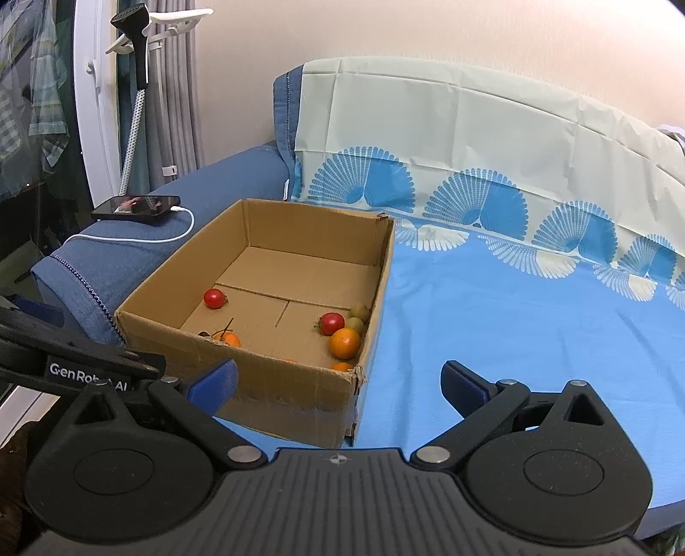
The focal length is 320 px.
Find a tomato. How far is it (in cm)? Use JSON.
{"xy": [332, 323], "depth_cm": 42.9}
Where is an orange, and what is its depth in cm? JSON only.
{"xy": [343, 344], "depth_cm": 37.9}
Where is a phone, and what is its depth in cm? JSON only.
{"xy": [144, 209], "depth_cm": 42.6}
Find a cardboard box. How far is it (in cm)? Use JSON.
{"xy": [286, 263], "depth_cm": 57.8}
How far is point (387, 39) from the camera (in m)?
0.71
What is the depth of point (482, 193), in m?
0.71
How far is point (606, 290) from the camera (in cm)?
57.3
